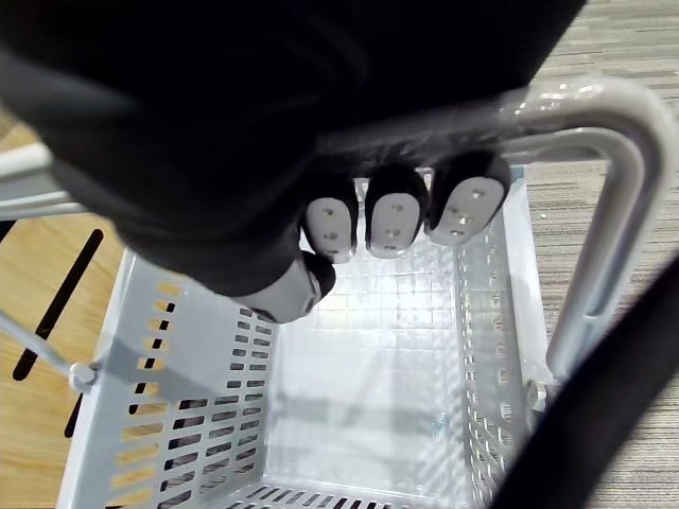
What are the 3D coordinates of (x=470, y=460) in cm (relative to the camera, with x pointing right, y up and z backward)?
(13.1, -18.2, -30.0)

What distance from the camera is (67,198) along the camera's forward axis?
87 mm

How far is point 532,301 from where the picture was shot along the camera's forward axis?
0.157m

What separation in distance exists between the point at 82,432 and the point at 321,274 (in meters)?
0.199

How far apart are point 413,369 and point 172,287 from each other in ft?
0.813

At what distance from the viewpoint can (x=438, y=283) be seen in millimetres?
354

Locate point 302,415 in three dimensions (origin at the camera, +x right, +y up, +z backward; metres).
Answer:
(-0.031, -0.165, -0.356)

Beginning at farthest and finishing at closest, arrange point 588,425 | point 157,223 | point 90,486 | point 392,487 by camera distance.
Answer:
1. point 392,487
2. point 90,486
3. point 588,425
4. point 157,223

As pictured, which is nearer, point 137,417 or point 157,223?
point 157,223

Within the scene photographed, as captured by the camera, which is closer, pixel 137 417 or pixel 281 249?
pixel 281 249

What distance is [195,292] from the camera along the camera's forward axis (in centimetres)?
27.9

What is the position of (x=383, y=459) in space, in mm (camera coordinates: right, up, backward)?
(53, -194, -323)

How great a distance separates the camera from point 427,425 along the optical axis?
322 mm

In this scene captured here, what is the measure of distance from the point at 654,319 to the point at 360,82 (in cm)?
9.0

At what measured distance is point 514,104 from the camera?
60 mm

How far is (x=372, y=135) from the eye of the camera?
0.069m

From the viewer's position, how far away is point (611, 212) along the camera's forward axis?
2.63 inches

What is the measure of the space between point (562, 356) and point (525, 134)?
0.081m

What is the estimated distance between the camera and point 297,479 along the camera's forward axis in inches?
13.19

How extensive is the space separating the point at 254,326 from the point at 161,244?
302 mm

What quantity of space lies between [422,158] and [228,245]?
0.160ft

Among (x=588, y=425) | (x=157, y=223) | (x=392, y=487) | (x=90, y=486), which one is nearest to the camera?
(x=157, y=223)

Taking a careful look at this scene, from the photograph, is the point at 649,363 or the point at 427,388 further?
the point at 427,388
